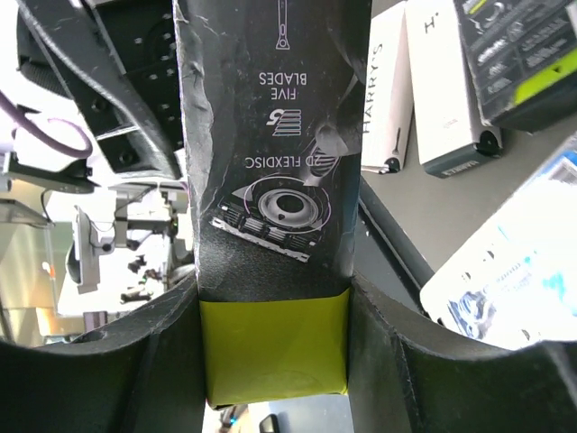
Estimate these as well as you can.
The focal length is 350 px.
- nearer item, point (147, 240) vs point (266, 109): point (266, 109)
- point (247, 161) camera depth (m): 0.098
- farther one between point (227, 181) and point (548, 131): point (548, 131)
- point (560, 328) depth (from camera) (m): 0.229
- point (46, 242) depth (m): 3.506
